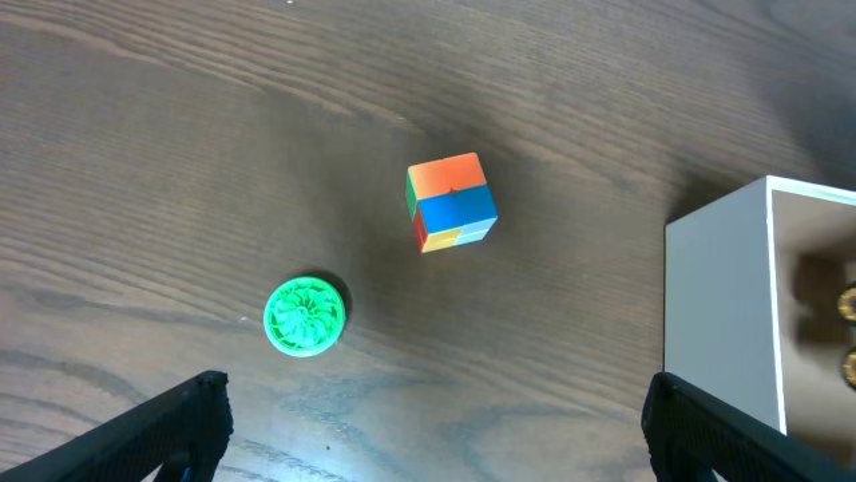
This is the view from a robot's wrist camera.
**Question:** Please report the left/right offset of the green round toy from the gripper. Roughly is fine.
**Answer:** left: 3 in

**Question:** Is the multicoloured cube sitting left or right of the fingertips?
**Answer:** right

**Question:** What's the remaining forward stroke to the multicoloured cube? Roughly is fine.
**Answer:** around 8 in

